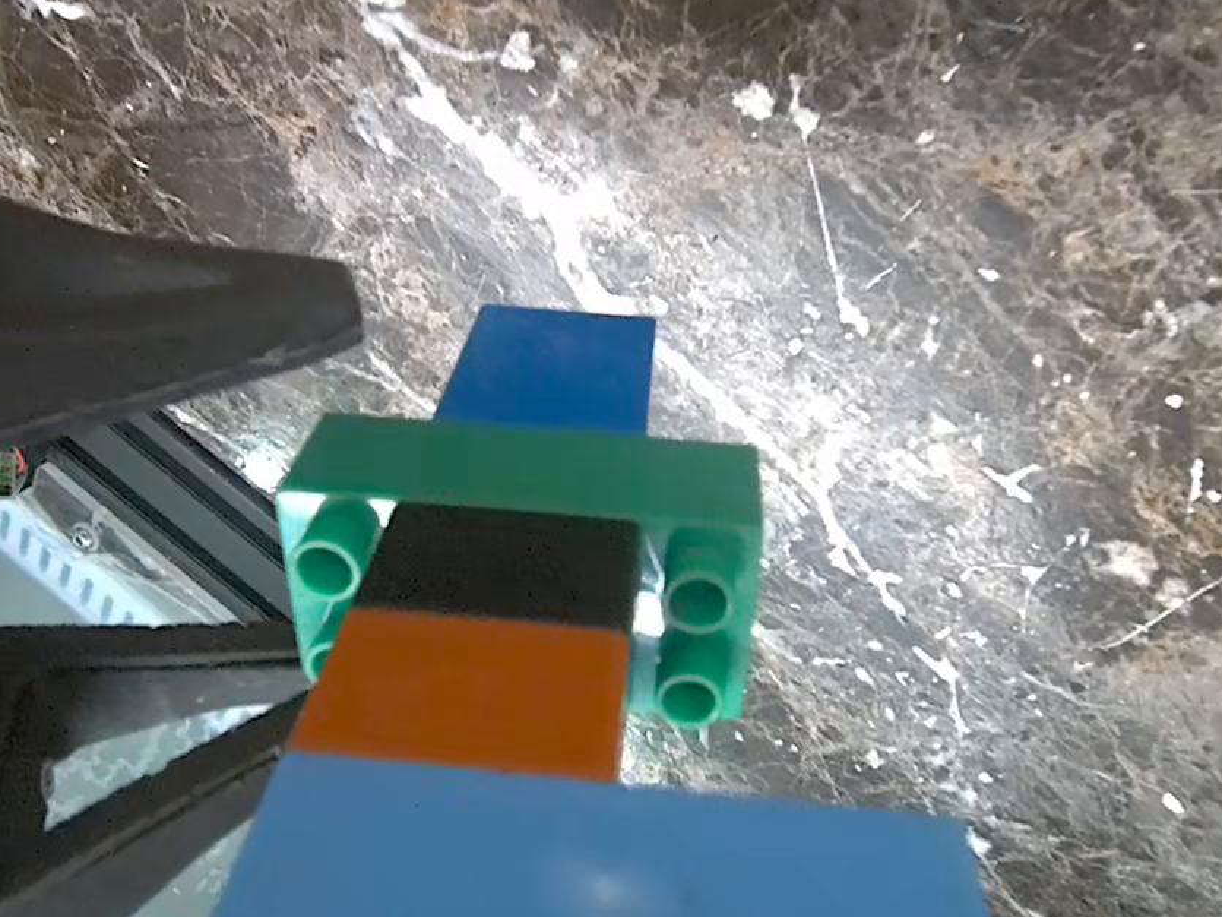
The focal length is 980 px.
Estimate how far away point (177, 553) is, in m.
0.40
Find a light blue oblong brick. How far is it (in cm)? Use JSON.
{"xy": [600, 914], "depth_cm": 8.0}
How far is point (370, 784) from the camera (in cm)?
9.0
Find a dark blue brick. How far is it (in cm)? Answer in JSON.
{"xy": [547, 361], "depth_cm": 15.5}
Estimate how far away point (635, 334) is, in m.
0.16
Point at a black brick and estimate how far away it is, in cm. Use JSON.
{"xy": [496, 565], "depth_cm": 11.6}
